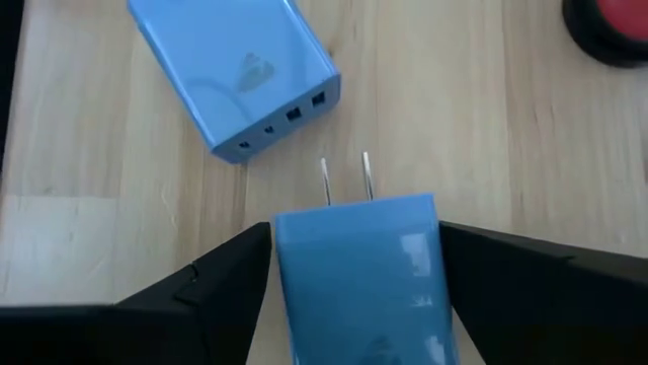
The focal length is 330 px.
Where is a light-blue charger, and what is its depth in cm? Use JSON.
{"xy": [358, 249], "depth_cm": 9.2}
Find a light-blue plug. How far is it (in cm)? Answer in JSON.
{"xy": [244, 59], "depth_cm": 9.5}
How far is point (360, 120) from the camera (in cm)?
12.0
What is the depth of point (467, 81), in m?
0.12
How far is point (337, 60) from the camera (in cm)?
12.2
